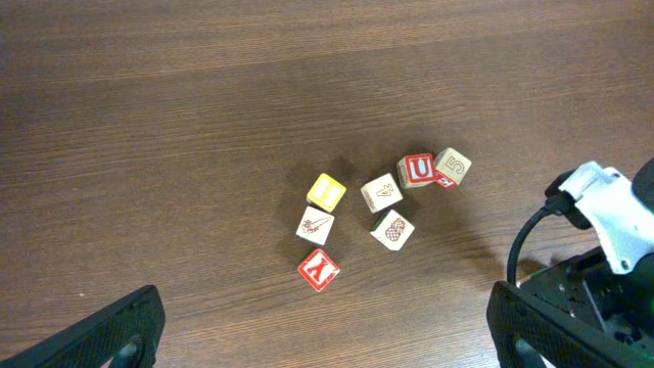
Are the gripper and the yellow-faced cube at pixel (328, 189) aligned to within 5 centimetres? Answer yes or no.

No

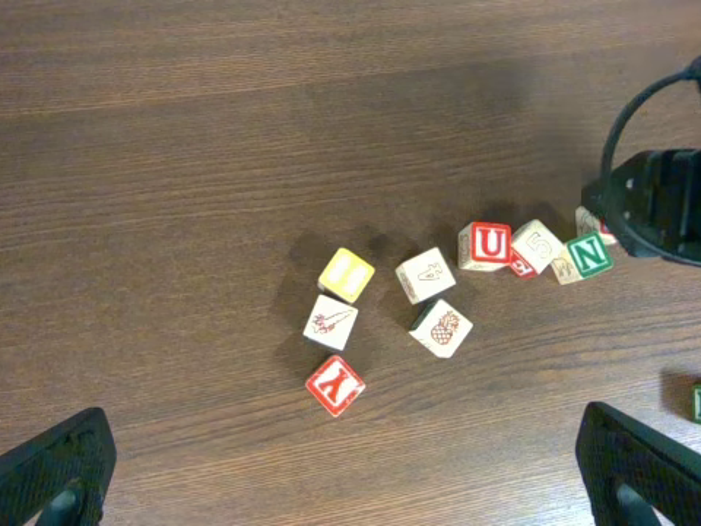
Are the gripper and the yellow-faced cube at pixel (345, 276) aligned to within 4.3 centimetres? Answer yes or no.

No

